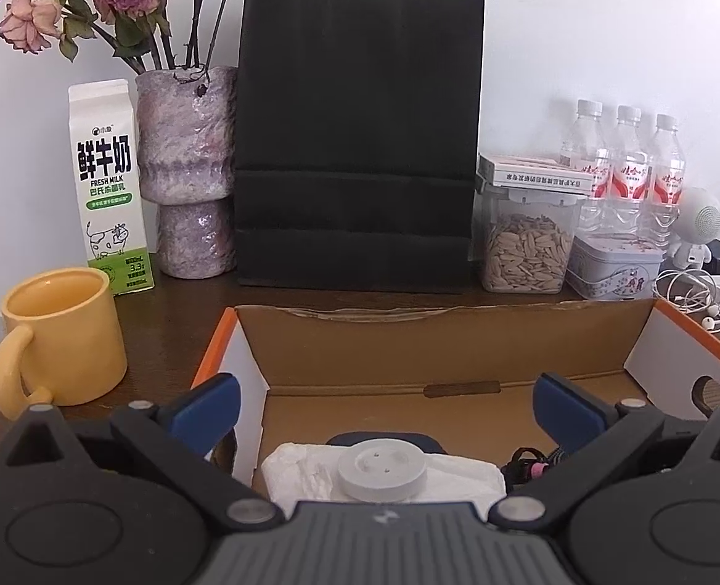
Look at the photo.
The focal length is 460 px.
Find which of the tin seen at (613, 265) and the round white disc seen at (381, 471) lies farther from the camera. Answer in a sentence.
Out of the tin seen at (613, 265) and the round white disc seen at (381, 471), the one further from the camera is the tin.
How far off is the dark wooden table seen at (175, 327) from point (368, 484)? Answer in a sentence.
Point (368, 484) and the dark wooden table seen at (175, 327) are 11.3 inches apart.
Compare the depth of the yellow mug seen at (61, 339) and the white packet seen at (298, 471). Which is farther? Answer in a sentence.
Ranking the yellow mug seen at (61, 339) and the white packet seen at (298, 471) by depth, the farther comes out as the yellow mug.
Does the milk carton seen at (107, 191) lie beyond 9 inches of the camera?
yep
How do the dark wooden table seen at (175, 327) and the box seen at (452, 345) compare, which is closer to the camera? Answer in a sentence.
Looking at the dark wooden table seen at (175, 327) and the box seen at (452, 345), what sits nearer the lens is the box.
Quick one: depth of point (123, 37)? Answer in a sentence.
Along the camera's viewing axis, point (123, 37) is 15.5 inches out.
